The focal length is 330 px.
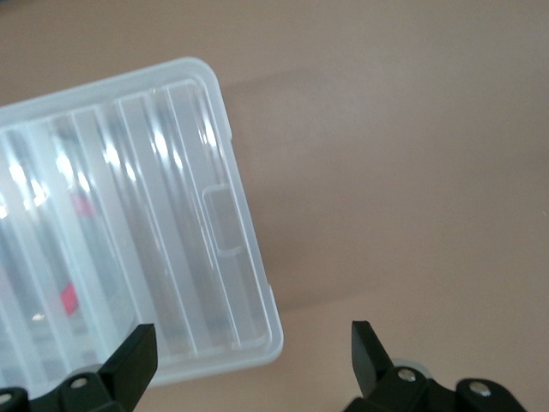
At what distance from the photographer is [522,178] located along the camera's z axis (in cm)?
57.2

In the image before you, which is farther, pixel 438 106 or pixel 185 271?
pixel 438 106

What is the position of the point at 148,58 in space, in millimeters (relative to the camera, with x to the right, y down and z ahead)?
(-213, -247, 548)

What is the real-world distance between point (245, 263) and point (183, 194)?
0.12 meters

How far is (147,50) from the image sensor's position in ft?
1.79

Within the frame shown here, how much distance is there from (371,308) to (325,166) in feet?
0.91

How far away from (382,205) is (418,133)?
13.6 cm

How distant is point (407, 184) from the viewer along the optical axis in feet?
1.89

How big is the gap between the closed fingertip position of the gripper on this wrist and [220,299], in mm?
284

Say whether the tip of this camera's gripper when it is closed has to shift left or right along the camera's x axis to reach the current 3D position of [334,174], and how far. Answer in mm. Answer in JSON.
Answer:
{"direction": "right", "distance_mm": 112}

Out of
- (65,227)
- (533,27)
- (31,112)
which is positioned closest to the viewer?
(31,112)

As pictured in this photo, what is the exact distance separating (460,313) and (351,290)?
0.690ft

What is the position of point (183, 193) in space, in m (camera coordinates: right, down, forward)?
(-0.118, -0.017, 0.417)

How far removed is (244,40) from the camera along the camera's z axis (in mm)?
541

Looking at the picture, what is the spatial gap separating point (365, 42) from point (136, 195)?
1.405 feet

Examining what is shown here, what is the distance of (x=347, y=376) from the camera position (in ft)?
2.09

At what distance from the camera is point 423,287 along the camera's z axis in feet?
1.99

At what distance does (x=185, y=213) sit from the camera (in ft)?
1.38

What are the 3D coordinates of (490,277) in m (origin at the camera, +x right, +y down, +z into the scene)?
(0.391, 0.129, 0.602)

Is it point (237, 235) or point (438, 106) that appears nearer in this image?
point (237, 235)

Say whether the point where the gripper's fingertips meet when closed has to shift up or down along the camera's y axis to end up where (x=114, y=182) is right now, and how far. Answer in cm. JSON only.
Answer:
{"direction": "up", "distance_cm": 9.1}

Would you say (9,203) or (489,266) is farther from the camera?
(489,266)

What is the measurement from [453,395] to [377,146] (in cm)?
50.7

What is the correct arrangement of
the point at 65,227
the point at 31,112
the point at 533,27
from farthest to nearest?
1. the point at 533,27
2. the point at 65,227
3. the point at 31,112

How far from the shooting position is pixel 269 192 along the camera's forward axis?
1.909 ft

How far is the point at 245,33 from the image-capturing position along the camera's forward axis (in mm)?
540

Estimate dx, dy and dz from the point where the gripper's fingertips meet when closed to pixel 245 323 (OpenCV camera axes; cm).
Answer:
(-3.0, 9.2, 26.9)
